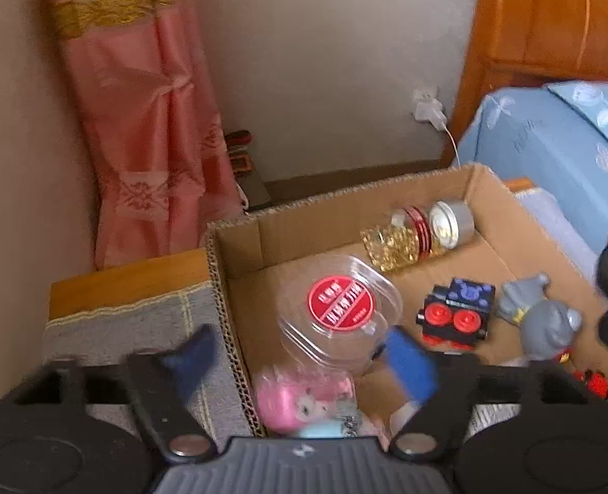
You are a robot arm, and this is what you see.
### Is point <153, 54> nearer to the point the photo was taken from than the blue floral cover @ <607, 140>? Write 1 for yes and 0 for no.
1

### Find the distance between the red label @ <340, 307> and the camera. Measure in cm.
Maybe 24.5 cm.

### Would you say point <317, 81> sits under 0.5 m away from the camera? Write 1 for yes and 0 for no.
0

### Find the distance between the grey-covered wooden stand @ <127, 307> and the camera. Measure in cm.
It's 29.9 cm away.

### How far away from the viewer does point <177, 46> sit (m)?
Roughly 0.499 m from the viewpoint.

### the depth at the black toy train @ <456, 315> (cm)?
The camera is 25.0 cm from the black toy train @ <456, 315>.

